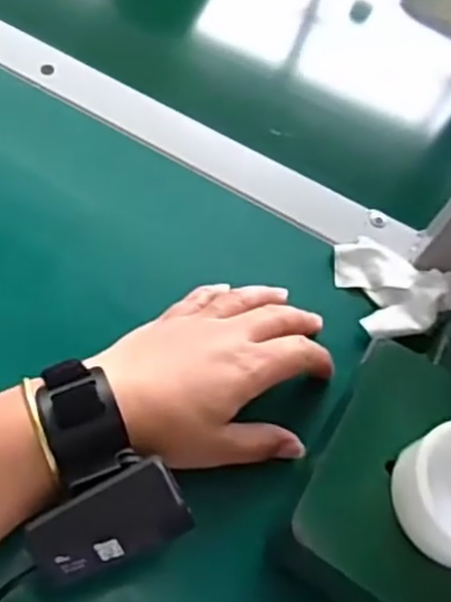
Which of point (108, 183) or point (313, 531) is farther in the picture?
point (108, 183)

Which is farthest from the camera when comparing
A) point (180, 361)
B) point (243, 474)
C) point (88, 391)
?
point (243, 474)

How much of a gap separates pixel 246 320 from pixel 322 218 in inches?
5.41

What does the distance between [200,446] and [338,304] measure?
0.16 meters

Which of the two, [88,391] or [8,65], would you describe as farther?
[8,65]

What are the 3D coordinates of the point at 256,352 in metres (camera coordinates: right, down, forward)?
(0.015, 0.026, 0.388)

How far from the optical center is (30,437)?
325mm

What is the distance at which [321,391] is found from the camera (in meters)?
0.44

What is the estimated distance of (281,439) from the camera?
15.96 inches

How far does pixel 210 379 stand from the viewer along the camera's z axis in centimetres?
36.6

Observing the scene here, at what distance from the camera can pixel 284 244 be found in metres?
0.49

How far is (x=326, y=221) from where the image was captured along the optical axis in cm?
51.0

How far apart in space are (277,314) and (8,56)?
28.6 cm

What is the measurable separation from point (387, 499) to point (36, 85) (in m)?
0.35

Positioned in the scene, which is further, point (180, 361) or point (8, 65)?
point (8, 65)

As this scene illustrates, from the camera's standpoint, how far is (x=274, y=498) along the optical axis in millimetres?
414

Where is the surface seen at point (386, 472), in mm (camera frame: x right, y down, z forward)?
(77, 83, 383)

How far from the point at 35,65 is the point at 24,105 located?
0.133 ft

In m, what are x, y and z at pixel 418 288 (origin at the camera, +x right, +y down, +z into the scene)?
(0.114, -0.010, 0.464)

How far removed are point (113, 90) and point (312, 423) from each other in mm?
272

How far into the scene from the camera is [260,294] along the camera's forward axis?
0.43 metres

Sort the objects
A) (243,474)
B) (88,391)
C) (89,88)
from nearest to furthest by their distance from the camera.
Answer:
(88,391) < (243,474) < (89,88)

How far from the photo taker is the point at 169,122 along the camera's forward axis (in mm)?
511
